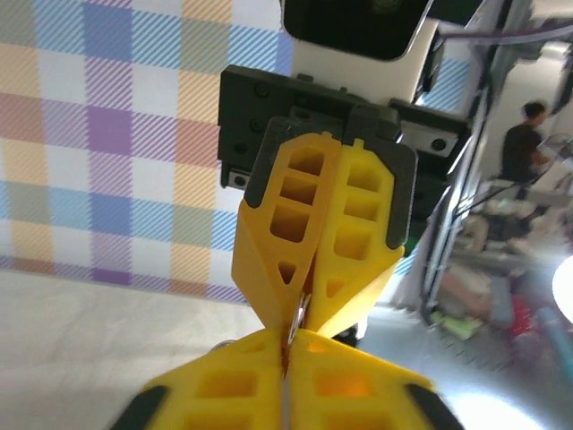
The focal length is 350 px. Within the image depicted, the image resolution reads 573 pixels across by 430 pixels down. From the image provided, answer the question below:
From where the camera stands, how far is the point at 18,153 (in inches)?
27.91

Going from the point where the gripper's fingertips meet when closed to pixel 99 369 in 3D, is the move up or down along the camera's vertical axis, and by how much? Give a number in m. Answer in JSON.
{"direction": "down", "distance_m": 0.188}

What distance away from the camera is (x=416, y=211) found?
0.518 feet

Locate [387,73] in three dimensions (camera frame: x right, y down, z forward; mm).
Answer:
(43, -59, 144)

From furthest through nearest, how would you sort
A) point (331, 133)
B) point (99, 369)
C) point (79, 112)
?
1. point (79, 112)
2. point (99, 369)
3. point (331, 133)

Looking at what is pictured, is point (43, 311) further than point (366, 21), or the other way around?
point (43, 311)

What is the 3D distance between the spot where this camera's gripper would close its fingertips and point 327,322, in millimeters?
13

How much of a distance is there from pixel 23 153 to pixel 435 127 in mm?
822

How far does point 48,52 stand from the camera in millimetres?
647

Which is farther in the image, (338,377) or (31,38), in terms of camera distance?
(31,38)

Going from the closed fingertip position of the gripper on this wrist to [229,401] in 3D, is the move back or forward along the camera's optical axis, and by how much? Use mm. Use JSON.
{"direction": "back", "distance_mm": 33}

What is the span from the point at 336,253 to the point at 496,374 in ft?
2.232

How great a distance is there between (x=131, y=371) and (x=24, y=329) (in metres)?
0.204

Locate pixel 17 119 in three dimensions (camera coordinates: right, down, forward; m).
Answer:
(-0.522, -0.191, 0.688)

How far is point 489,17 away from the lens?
59.7 centimetres

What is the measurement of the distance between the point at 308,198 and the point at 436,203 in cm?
7.4

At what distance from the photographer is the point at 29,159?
0.713 meters

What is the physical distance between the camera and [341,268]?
0.098 meters

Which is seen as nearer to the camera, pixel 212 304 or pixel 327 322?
pixel 327 322

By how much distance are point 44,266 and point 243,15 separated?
2.254ft

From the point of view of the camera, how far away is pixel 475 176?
0.667 metres

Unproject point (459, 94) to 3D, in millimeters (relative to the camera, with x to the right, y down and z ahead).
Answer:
(330, -225, 645)

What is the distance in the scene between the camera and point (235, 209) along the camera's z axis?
2.420 feet

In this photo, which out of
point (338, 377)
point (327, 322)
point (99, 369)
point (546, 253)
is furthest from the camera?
point (546, 253)

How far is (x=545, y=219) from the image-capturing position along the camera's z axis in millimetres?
1133

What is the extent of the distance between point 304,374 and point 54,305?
27.64 inches

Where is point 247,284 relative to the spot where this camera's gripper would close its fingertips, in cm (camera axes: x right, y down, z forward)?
(-1.1, -1.4, 1.5)
